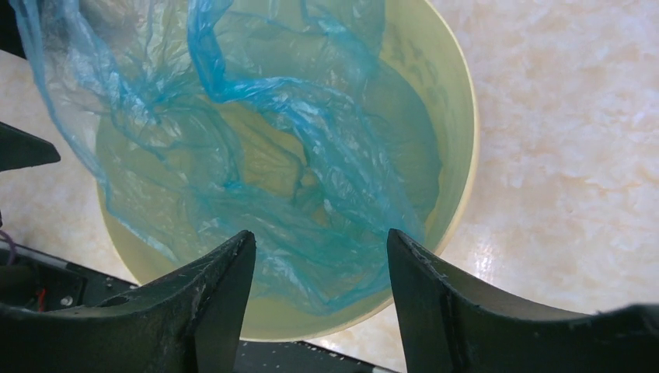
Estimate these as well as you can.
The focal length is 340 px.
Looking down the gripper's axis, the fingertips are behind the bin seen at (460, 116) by 6.5 cm.
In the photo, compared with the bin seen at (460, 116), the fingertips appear lower.
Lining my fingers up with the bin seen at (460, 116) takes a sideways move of 7.5 cm to the right.
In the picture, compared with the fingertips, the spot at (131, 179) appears higher.
